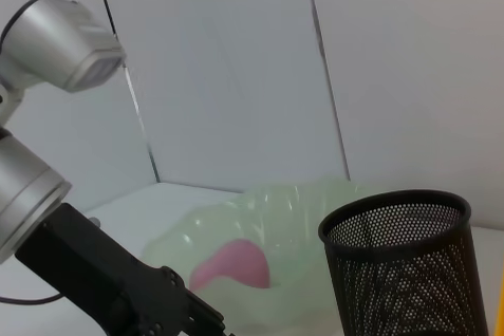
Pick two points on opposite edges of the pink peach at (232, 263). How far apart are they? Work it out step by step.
Physical size ≈ 5.5 cm
Opposite edges: (198, 265), (266, 263)
Size in pixels = sqrt((266 - 198)^2 + (265 - 263)^2) = 68 px
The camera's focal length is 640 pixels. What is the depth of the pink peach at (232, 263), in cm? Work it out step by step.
Distance from the camera = focal length * physical size / size in pixels = 640 * 5.5 / 68 = 51.8 cm
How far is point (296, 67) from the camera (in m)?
0.680
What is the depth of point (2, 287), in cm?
70.8
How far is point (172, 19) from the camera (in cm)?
82.6
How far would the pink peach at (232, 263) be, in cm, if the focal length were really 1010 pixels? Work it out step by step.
Distance from the camera = focal length * physical size / size in pixels = 1010 * 5.5 / 68 = 81.7 cm
